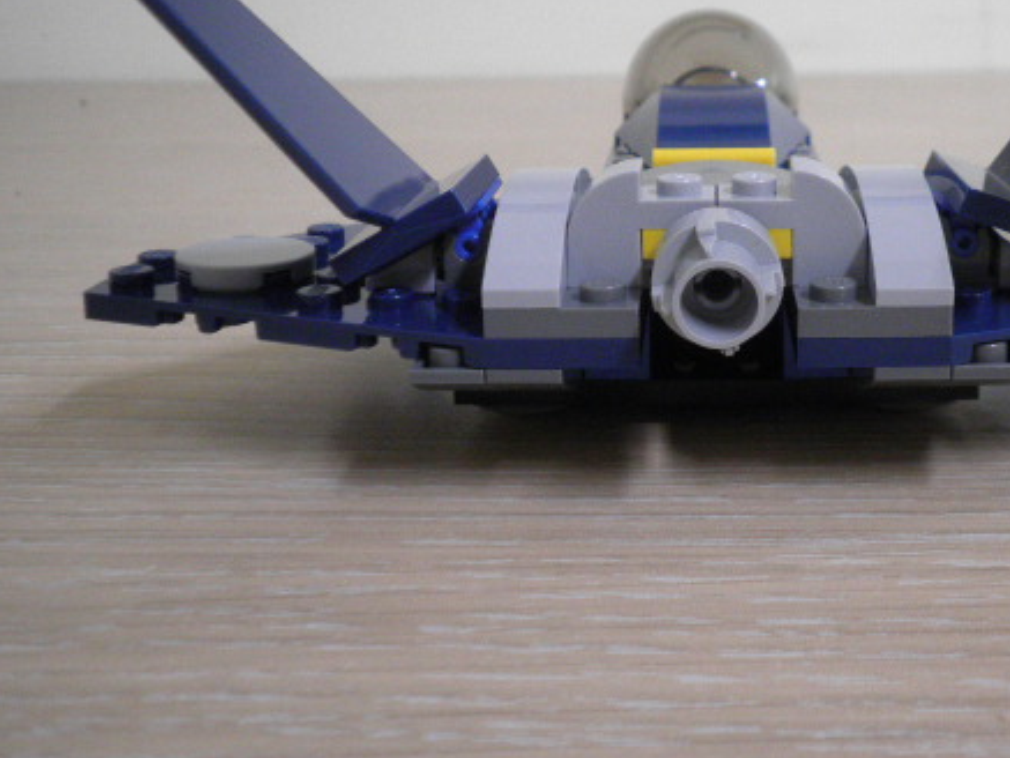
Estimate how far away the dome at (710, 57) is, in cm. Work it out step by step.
Edges: (624, 83), (794, 78)
Physical size ≈ 3.2 cm
Apparent size = sqrt((794 - 624)^2 + (83 - 78)^2) = 170 px
Focal length ≈ 1320 px
Distance = focal length * physical size / apparent size = 1320 * 3.2 / 170 = 24.8 cm
